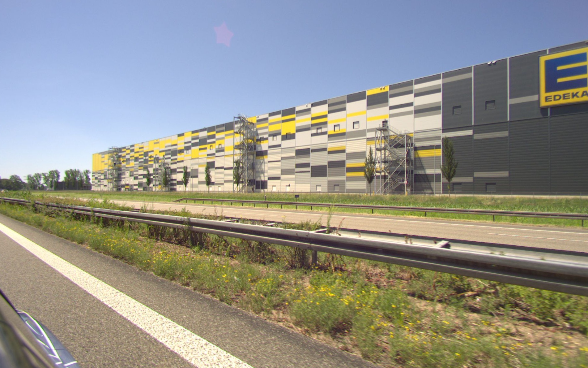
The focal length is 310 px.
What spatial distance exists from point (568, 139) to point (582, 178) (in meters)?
7.30

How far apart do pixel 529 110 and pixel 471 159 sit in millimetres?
13433

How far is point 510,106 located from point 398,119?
77.4ft

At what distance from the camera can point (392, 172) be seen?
7893 centimetres

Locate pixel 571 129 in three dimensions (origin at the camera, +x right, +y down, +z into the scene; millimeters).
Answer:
(51072, -9718, 57377)

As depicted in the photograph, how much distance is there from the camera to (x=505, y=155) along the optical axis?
63.9 metres

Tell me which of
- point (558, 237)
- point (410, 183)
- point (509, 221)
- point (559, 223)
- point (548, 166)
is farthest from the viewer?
point (410, 183)

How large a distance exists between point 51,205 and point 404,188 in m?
73.6

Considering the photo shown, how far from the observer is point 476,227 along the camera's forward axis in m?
15.1

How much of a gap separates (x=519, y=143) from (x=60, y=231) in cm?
7493

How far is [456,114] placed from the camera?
7008 centimetres

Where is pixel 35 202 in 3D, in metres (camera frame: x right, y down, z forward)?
(-15.53, 1.09, 18.34)

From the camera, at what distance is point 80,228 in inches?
421

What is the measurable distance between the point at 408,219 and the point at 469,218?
16.7 feet

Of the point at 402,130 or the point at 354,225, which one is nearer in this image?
the point at 354,225

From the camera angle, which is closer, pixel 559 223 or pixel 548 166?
pixel 559 223

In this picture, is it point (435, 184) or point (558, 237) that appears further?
point (435, 184)

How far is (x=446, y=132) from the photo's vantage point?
234 feet

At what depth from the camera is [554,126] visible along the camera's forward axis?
59.0m

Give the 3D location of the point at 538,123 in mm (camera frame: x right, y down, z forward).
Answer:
(47553, -11356, 60538)

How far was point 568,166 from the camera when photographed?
189 ft

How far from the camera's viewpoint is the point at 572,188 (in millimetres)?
57207

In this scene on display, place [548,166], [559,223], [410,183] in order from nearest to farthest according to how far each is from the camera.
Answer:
[559,223]
[548,166]
[410,183]
